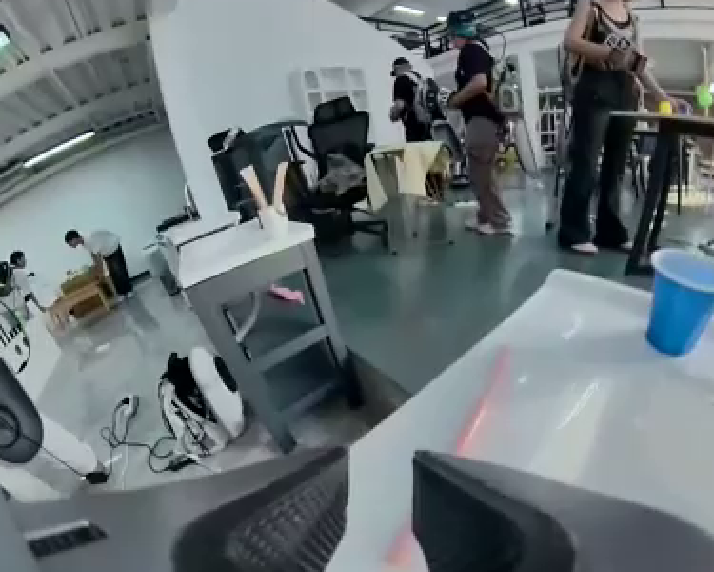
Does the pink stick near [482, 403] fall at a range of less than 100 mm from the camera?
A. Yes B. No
B.

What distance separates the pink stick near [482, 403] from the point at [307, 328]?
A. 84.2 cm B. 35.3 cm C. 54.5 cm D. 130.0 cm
A.

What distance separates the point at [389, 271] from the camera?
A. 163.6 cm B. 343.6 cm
A.

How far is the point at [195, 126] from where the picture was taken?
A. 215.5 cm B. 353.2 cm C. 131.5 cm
A.

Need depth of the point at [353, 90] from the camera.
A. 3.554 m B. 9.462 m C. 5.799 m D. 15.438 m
A.

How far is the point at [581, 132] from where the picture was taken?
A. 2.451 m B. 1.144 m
B.

